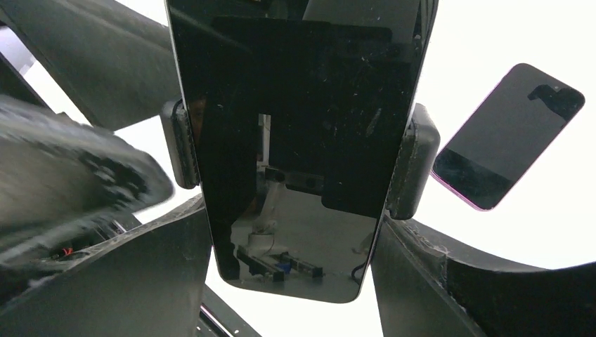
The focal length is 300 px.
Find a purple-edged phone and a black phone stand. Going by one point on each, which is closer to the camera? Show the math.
Purple-edged phone: pixel (507, 137), depth ≈ 29.1 cm
Black phone stand: pixel (415, 161), depth ≈ 9.5 cm
Comparison: 9.5 < 29.1
Closer to the camera: black phone stand
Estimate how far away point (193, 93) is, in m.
0.094
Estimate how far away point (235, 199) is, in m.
0.116
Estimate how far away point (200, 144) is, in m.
0.104
